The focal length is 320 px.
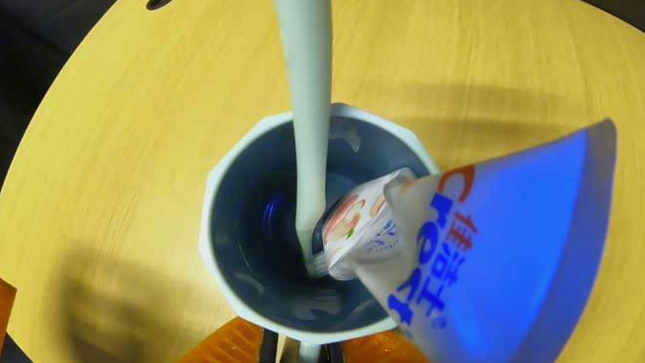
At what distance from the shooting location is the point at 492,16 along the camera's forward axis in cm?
23.4

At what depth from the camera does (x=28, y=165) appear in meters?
0.272

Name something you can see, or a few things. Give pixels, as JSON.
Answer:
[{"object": "cup", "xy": [255, 236]}]

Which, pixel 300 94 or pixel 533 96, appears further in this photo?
pixel 533 96

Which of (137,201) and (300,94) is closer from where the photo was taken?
(300,94)

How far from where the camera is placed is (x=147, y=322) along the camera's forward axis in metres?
0.193

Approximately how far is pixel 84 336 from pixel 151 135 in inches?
8.91

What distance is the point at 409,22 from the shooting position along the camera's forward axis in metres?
0.246

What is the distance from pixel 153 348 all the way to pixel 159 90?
25.2 centimetres

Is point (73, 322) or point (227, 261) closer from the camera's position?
point (227, 261)

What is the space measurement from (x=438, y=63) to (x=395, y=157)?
7.01 inches

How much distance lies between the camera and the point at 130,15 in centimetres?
31.1

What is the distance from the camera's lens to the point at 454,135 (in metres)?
0.213

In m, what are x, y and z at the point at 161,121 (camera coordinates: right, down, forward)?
(-0.135, -0.057, 0.238)

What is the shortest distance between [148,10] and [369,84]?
0.317 meters

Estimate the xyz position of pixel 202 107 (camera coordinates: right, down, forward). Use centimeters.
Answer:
(-9.6, -6.8, 23.5)

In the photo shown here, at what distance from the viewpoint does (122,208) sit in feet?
0.716

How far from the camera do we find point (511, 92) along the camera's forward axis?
212mm
